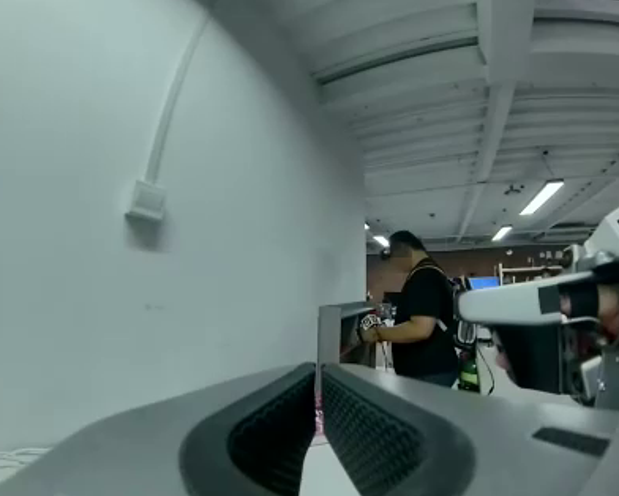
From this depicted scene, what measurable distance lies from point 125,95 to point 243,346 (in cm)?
86.2

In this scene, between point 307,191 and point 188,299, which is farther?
point 307,191

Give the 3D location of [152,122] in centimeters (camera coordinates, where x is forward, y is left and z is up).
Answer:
(53.9, 42.8, 34.4)

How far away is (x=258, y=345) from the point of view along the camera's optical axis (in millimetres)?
875

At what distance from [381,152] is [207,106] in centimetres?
207.5

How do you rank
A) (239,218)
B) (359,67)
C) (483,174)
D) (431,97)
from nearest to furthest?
(239,218) < (359,67) < (431,97) < (483,174)

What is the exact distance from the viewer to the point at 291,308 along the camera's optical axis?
42.82 inches

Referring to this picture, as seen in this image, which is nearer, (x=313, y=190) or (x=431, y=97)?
(x=313, y=190)

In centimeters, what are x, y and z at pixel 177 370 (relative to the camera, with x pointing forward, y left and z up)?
(57.4, 36.9, -34.3)

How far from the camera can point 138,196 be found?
480 mm

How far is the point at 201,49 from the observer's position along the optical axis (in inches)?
25.89

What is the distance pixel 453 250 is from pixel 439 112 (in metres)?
3.33

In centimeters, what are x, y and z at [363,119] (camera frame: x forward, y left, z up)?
(189.1, -47.0, 111.3)

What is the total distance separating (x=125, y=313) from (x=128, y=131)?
45.1 cm

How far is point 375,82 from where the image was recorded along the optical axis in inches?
52.47

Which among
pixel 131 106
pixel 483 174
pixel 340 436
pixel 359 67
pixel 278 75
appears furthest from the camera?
pixel 483 174

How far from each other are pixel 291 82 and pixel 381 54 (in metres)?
0.63

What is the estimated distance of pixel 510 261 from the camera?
12.464ft

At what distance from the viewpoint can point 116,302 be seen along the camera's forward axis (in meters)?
0.46

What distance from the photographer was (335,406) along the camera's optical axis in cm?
9.3

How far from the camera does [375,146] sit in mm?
2274

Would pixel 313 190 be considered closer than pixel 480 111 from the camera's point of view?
Yes

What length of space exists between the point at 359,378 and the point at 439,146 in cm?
265.2
